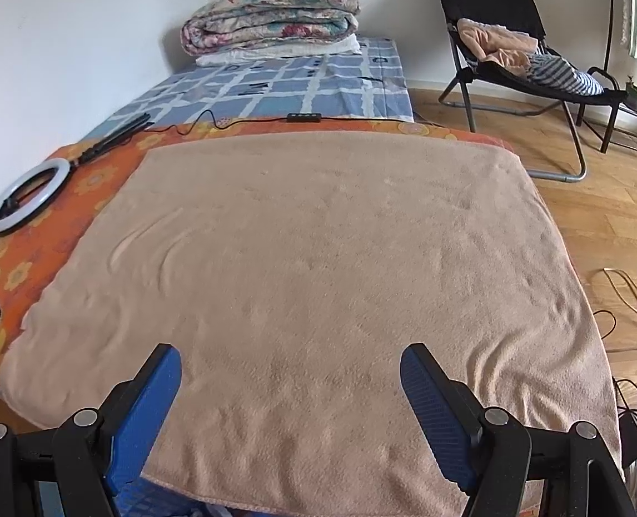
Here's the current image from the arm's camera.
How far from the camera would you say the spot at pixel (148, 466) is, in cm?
approximately 20.9 cm

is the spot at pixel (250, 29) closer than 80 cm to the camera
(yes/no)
no

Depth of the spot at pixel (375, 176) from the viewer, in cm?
approximately 45.6 cm

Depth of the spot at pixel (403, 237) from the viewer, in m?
approximately 0.371 m

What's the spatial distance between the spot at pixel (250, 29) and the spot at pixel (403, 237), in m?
approximately 1.181 m

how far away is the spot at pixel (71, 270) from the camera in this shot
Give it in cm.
approximately 36.3 cm

